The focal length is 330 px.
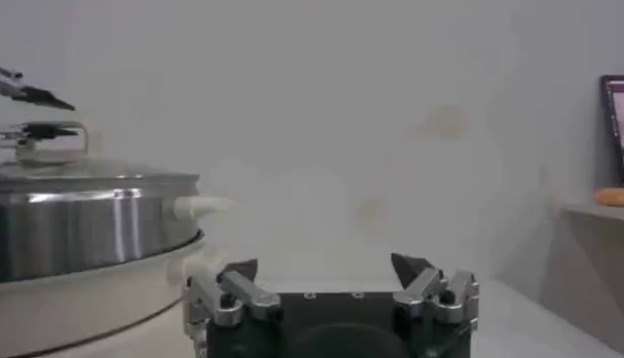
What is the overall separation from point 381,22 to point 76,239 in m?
0.614

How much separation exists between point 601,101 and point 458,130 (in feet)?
0.935

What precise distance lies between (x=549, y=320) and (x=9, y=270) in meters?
0.609

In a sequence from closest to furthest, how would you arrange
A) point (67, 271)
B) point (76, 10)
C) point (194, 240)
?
point (67, 271) → point (194, 240) → point (76, 10)

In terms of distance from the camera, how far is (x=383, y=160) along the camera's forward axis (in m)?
0.654

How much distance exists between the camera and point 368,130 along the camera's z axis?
2.136ft

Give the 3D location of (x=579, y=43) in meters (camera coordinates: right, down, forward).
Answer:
(0.524, -0.265, 0.646)

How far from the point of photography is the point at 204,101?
63.4cm

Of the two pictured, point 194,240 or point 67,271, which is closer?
point 67,271

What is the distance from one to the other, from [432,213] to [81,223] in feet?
1.924

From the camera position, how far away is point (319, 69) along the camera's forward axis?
0.641 meters

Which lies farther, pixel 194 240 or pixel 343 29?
pixel 343 29

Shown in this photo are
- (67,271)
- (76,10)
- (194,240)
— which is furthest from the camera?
(76,10)

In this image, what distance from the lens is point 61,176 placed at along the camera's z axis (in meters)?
0.245

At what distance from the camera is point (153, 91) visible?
627 millimetres

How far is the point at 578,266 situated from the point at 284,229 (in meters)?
0.599

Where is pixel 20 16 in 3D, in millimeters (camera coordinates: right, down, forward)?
(-530, -295, 595)

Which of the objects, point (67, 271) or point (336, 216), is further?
point (336, 216)

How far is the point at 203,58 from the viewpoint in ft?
2.059

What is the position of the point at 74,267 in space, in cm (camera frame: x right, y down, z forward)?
(-17.9, 6.7, 24.3)

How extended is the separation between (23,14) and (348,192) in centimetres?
68.3

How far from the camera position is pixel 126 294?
0.273 metres

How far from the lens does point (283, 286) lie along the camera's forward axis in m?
0.631
